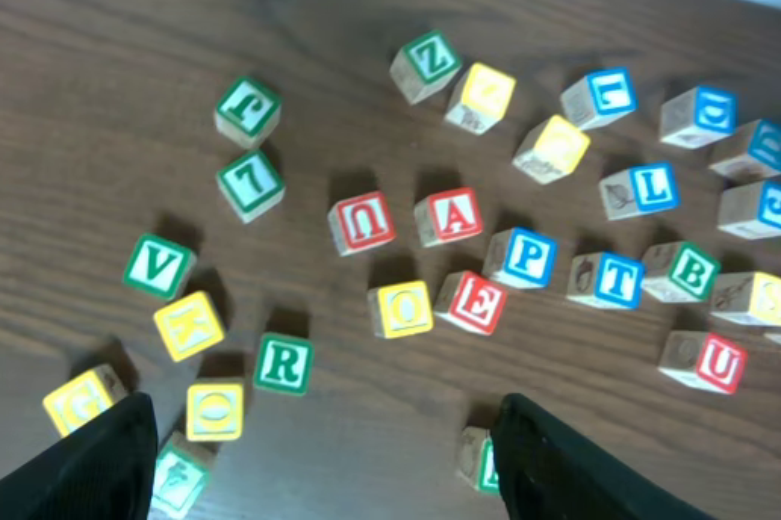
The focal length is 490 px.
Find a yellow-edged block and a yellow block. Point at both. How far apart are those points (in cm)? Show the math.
Yellow-edged block: at (215, 396), depth ~ 27.1 cm
Yellow block: at (188, 322), depth ~ 27.4 cm
Difference across the image ~ 4.3 cm
Depth difference = 27.4 - 27.1 = 0.3 cm
Total distance = sqrt(difference across the image**2 + depth difference**2) = sqrt(4.3**2 + 0.3**2) = 4.3 cm
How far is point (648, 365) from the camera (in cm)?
33.7
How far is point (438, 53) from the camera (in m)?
0.314
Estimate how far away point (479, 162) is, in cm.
34.0
